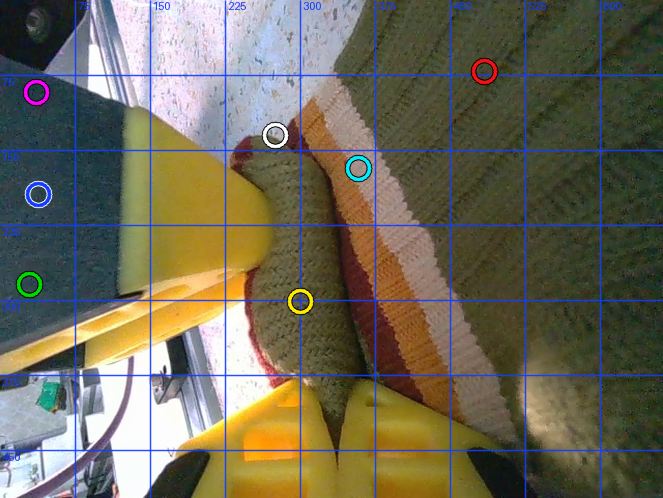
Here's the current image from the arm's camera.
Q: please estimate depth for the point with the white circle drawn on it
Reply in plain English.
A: The camera is 13.5 cm from the point with the white circle drawn on it.
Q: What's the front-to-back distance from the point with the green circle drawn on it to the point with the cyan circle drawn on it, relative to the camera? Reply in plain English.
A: The point with the cyan circle drawn on it sits 3.2 cm further back.
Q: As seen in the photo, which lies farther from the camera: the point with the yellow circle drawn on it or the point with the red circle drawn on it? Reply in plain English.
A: Looks like the point with the yellow circle drawn on it.
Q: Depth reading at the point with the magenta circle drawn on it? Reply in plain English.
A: It's roughly 6.9 cm from the lens.
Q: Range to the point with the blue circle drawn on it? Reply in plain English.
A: I'd estimate 6.6 cm.
